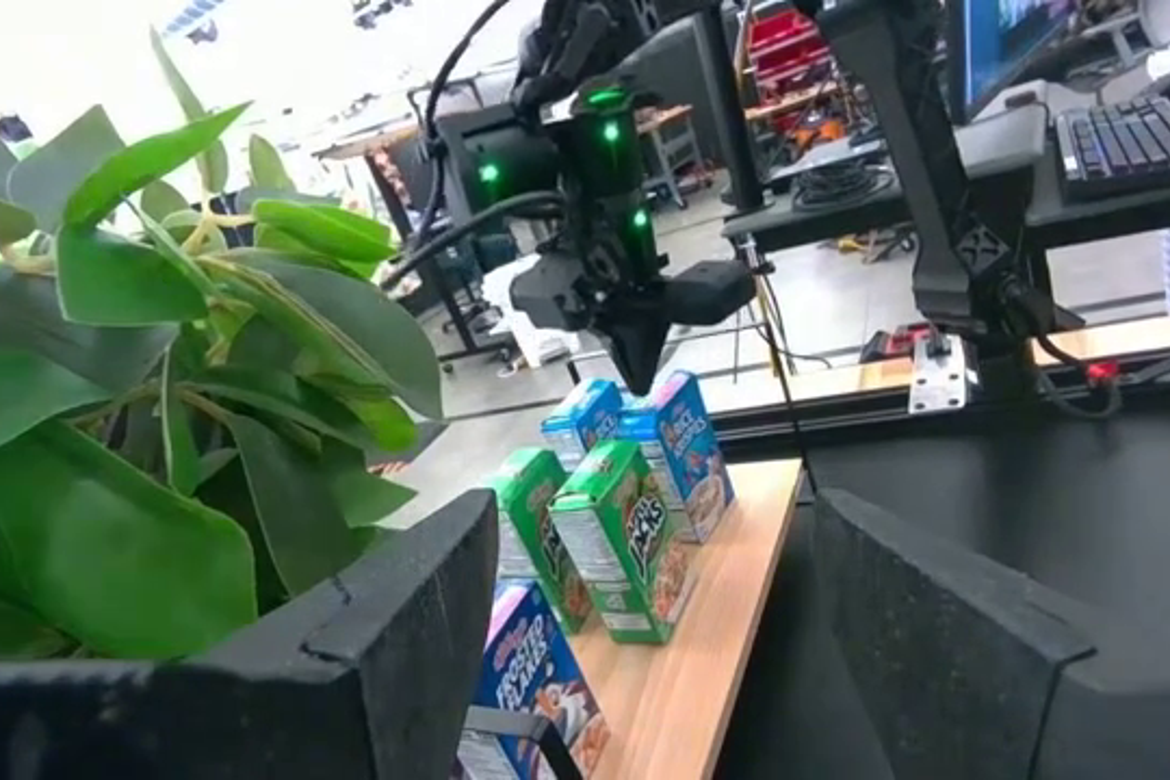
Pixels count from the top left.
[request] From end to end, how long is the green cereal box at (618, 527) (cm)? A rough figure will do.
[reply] 13
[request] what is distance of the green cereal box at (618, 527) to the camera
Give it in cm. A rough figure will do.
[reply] 45
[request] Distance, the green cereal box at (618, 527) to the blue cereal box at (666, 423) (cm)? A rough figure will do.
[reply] 11
